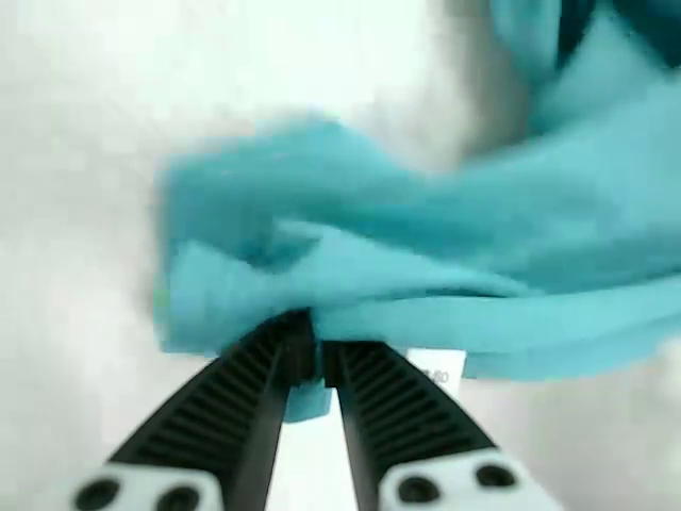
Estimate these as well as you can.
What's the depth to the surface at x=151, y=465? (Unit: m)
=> 0.08
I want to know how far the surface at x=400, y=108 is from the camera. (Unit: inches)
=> 6
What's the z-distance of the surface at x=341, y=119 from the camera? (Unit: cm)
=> 16
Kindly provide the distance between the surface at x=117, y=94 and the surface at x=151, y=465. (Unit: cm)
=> 12
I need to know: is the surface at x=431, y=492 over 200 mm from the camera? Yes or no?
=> no
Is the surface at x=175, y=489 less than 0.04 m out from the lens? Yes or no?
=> no
